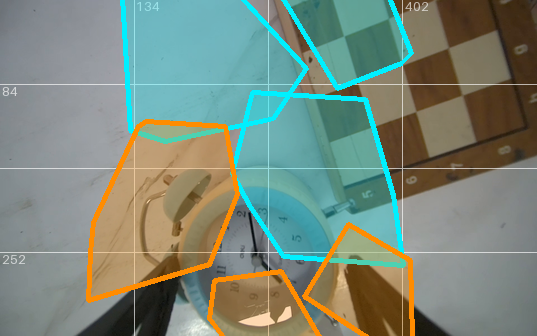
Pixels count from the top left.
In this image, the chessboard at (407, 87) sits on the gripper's right.
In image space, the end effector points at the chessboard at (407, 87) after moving up.
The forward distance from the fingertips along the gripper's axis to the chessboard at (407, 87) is 6 cm.
